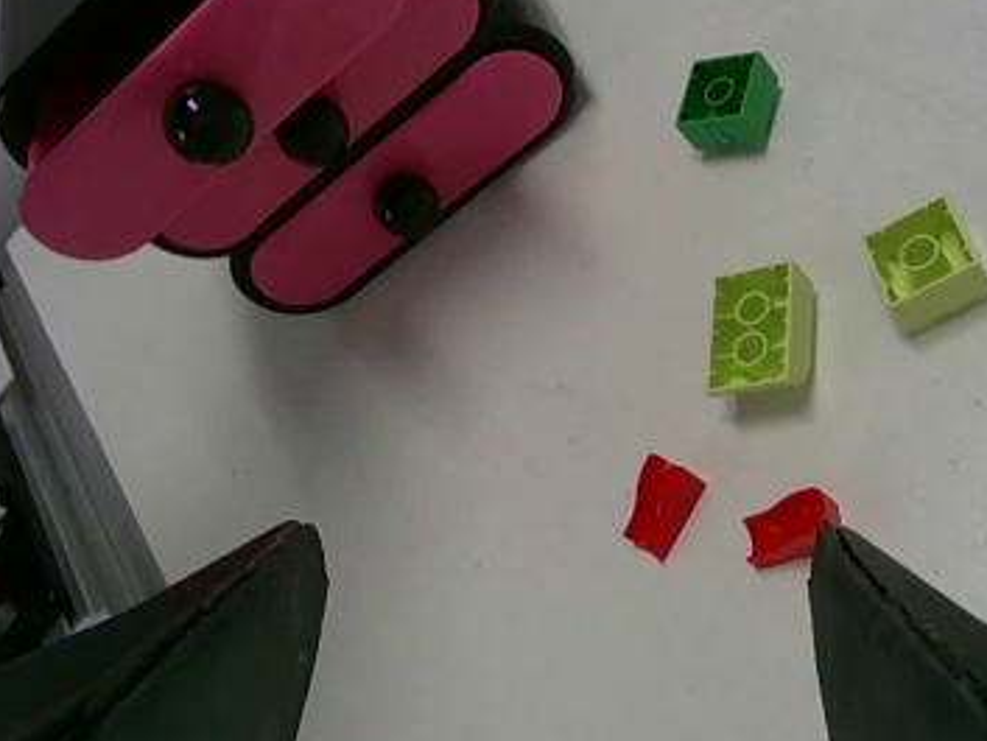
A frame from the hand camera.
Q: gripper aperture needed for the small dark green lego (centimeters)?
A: roughly 4.0 centimetres
